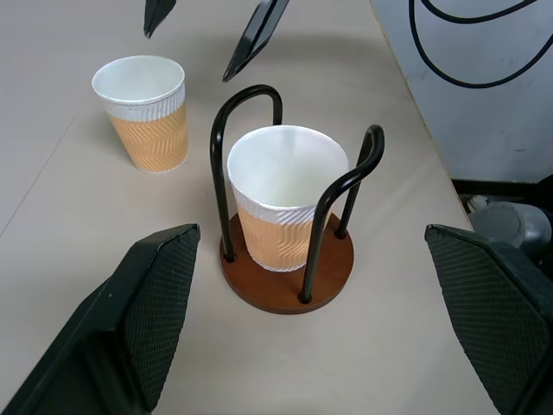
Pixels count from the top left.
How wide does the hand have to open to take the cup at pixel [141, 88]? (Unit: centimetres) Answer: 6.0
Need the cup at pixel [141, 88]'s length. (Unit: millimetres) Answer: 99
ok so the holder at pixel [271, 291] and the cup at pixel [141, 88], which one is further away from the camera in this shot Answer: cup
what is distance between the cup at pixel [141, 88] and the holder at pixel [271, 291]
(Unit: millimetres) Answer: 217
